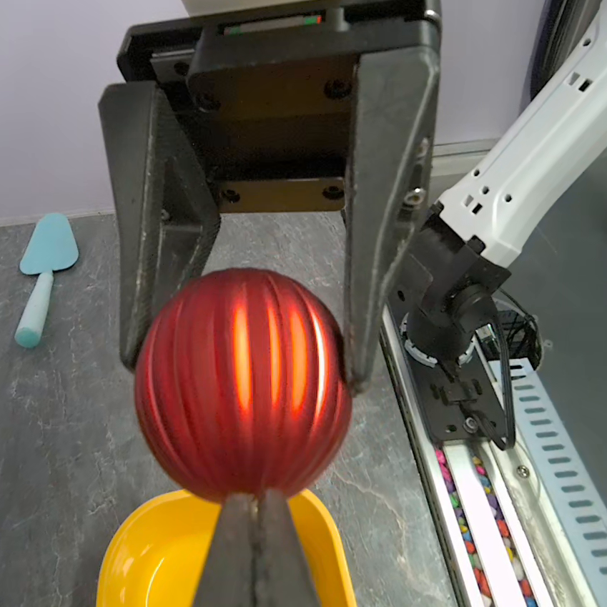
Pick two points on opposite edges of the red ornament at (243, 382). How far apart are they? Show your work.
Physical size ≈ 4.5 cm
Endpoints: (134, 392), (341, 375)
Apparent size = √((341 − 134)² + (392 − 375)²) = 208 px
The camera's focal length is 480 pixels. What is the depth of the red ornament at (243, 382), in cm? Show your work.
Depth = focal length × physical size ÷ apparent size = 480 × 4.5 ÷ 208 = 10.4 cm
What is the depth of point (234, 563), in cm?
7.4
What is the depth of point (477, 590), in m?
0.35
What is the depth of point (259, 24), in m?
0.13
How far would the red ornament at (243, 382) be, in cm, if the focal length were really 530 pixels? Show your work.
Depth = focal length × physical size ÷ apparent size = 530 × 4.5 ÷ 208 = 11.5 cm
